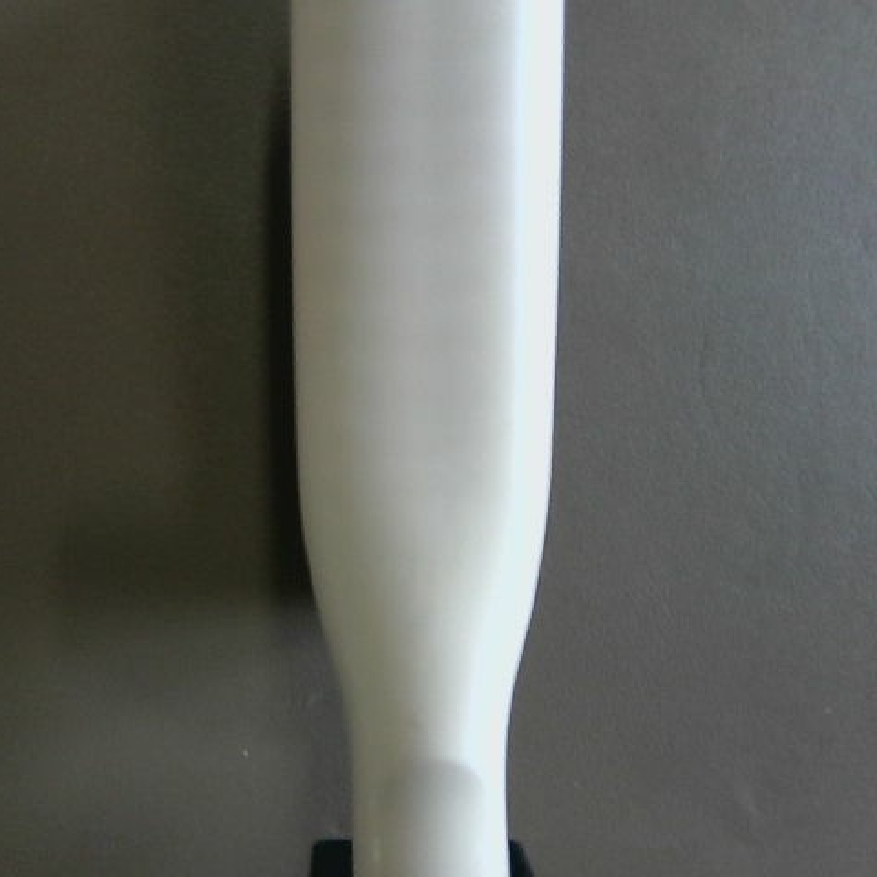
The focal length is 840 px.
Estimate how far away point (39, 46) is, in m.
0.176
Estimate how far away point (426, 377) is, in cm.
11.8
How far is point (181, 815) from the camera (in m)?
0.186
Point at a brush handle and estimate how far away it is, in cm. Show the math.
Position in the image: (426, 101)
Endpoints: (298, 438), (550, 438)
Size in pixels = 550 - 298 = 252 px
Real size: about 3.8 cm
Distance = focal length * real size / size in pixels = 840 * 3.8 / 252 = 12.7 cm
